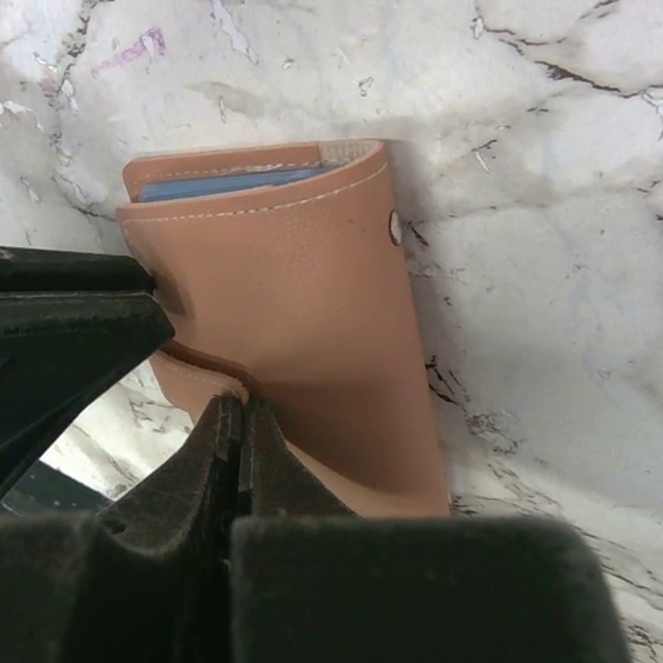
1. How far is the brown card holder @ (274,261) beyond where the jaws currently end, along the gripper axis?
0.5 centimetres.
